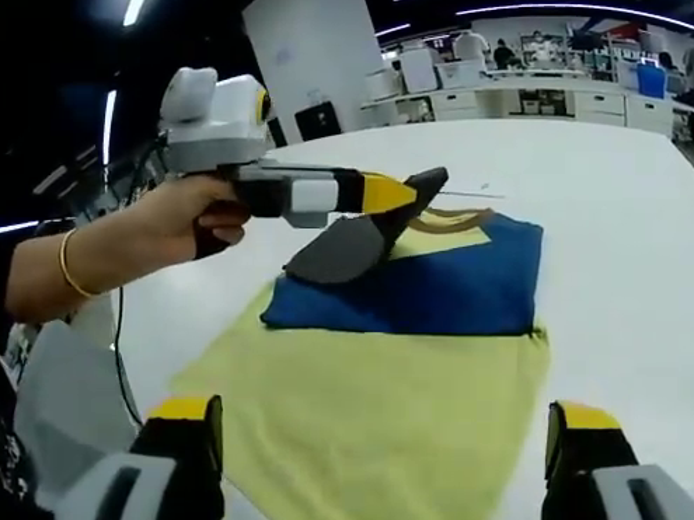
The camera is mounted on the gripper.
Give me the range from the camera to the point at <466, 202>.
It's 43.7 centimetres away.

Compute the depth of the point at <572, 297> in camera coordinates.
Roughly 22.3 centimetres.

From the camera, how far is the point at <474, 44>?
313.8 centimetres from the camera.

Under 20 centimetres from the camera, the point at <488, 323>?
No.

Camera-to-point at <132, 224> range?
About 16.4 centimetres.

